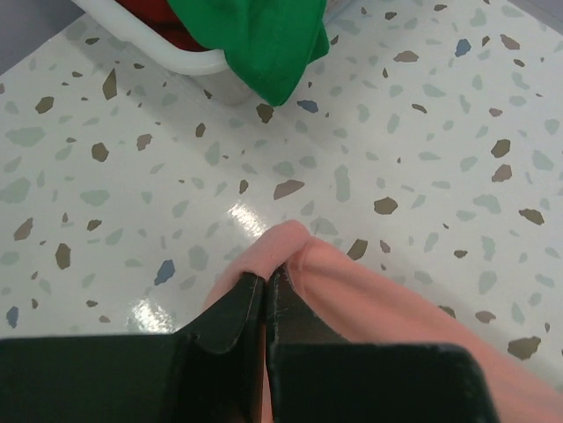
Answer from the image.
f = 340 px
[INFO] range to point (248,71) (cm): 19
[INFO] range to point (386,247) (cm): 27
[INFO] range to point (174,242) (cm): 27
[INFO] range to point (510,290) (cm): 25
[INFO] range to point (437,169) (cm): 28
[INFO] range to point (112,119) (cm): 30
